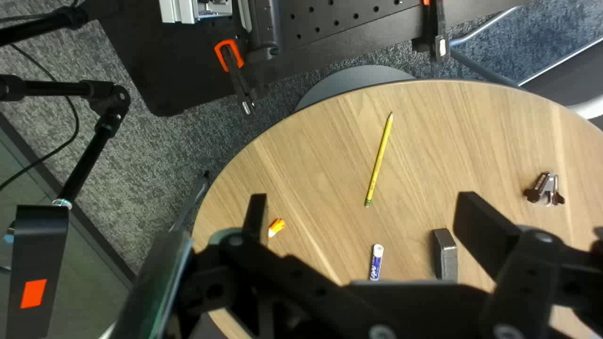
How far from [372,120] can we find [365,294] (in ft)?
1.628

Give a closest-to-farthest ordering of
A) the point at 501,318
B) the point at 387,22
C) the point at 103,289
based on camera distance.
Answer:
the point at 501,318
the point at 387,22
the point at 103,289

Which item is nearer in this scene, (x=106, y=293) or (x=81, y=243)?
(x=81, y=243)

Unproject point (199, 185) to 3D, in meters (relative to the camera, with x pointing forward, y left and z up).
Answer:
(1.545, 0.463, -0.064)

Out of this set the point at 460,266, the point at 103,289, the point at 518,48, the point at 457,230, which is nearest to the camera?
the point at 457,230

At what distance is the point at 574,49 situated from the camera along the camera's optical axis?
46.93 inches

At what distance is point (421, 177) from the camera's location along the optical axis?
24.07 inches

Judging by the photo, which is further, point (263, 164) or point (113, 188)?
point (113, 188)

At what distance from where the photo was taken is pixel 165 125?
1452 millimetres

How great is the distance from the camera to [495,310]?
7.5 centimetres

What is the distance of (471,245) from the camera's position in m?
0.147

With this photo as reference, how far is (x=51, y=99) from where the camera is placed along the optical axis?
4.660ft

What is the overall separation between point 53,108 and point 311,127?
4.517 feet

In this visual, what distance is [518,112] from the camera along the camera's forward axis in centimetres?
54.3

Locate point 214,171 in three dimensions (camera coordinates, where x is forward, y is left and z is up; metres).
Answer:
(1.568, 0.406, -0.002)

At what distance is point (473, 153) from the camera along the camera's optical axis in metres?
0.584

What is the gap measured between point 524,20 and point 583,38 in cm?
22.5

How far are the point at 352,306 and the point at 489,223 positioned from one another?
8.4cm

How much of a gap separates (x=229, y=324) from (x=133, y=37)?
0.674m

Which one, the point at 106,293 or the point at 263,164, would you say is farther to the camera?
the point at 106,293

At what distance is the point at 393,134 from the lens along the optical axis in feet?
1.883

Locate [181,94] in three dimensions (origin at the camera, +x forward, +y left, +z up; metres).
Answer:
(0.527, 0.186, 0.117)

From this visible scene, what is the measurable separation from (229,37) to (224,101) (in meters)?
0.931
